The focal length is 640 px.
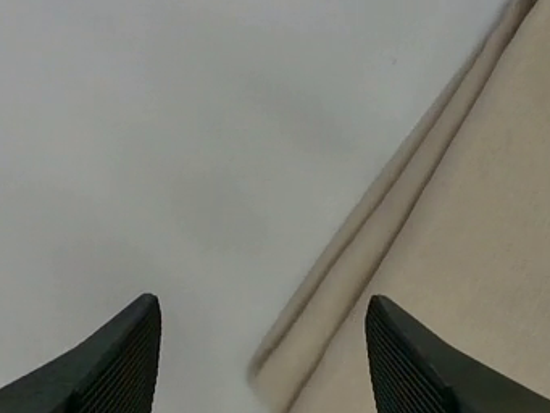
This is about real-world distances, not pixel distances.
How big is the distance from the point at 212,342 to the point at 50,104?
14.8cm

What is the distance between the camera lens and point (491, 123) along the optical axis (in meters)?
0.285

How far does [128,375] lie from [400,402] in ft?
0.168

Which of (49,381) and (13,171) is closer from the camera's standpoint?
(49,381)

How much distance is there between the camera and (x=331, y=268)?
305mm

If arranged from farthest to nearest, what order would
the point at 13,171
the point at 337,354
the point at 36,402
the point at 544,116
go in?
the point at 13,171, the point at 337,354, the point at 544,116, the point at 36,402

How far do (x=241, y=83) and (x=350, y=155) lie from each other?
0.064 meters

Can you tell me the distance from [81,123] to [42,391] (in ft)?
0.838

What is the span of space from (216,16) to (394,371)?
22.9cm

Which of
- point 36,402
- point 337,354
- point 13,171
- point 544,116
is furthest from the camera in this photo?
point 13,171

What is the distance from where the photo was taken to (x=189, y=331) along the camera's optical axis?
32.1cm

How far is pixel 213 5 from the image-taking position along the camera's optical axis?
309mm

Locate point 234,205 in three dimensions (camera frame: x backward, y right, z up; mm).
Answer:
(-312, -20, 0)

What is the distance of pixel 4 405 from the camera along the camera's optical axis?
0.275 ft

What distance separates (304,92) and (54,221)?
0.147 m

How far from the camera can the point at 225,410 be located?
32.1cm

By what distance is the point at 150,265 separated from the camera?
12.70 inches

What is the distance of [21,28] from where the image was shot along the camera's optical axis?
330mm

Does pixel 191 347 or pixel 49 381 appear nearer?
pixel 49 381

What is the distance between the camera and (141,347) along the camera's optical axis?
0.126 m

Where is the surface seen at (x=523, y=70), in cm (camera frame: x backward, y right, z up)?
(-28.1, 10.9, 6.0)

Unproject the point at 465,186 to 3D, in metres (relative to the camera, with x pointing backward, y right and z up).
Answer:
(-0.288, 0.086, 0.009)

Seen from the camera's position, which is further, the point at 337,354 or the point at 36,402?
the point at 337,354
